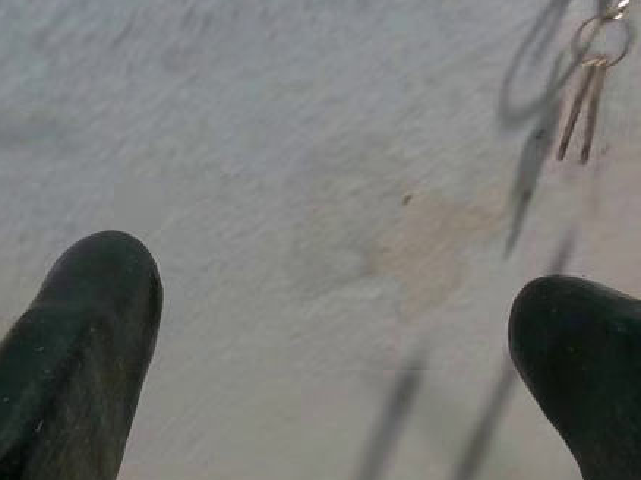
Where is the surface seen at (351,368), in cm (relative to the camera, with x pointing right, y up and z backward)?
(1.2, -4.8, -22.4)

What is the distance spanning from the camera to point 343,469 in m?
0.25

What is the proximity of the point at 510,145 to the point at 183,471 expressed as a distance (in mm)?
161

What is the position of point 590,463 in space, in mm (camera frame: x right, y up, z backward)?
(38, -31, -84)

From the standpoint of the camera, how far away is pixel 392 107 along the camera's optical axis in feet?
0.59

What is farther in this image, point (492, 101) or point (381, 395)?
point (381, 395)

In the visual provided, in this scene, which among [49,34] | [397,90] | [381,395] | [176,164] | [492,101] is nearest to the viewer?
[49,34]

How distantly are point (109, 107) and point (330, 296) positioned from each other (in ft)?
0.32

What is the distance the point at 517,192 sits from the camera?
9.20 inches

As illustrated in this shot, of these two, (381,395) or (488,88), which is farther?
(381,395)

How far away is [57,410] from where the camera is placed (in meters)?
0.06

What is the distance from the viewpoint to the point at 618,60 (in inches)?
9.10

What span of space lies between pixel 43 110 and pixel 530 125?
0.546ft

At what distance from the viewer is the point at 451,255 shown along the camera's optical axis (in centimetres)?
22.8

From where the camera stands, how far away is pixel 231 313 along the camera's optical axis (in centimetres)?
17.8

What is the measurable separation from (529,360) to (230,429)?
0.13m

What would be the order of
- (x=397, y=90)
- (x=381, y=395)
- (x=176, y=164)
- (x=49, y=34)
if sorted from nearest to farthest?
(x=49, y=34) < (x=176, y=164) < (x=397, y=90) < (x=381, y=395)

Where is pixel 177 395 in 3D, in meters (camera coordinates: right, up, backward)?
(-0.043, -0.047, -0.179)

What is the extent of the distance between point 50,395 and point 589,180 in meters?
0.25

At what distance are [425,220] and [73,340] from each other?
0.16m

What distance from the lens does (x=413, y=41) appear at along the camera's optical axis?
0.567ft

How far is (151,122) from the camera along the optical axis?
138 millimetres
